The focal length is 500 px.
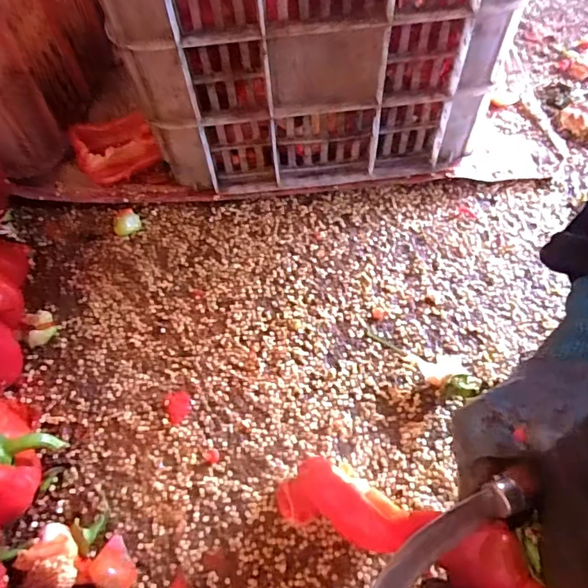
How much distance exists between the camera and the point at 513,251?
1.646ft

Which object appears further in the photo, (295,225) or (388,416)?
(295,225)

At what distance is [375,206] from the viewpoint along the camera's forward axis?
536 mm

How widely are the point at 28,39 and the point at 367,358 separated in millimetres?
458

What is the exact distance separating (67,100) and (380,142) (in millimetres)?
352

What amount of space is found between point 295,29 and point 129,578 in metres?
0.426

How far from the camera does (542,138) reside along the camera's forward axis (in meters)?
0.572

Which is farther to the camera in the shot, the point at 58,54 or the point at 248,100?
the point at 58,54

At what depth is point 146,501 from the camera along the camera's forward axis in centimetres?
38.9

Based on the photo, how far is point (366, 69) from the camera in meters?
0.426

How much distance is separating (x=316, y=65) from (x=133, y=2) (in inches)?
5.84

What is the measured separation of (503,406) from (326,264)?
0.268m

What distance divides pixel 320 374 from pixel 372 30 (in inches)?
11.18

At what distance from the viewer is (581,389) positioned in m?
0.245

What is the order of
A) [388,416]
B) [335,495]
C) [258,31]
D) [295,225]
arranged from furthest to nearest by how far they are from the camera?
[295,225] > [388,416] > [258,31] > [335,495]

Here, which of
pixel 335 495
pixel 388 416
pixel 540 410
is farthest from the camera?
pixel 388 416

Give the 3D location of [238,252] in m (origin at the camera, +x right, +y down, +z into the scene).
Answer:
(-0.057, -0.043, 0.509)

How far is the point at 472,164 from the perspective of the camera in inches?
21.23

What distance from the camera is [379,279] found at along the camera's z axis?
1.604 feet

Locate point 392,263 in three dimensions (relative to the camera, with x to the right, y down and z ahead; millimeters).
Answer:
(98, -30, 499)

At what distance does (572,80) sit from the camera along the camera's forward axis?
2.025 feet

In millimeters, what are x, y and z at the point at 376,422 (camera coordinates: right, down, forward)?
(69, 108, 419)

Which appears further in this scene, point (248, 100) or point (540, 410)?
point (248, 100)
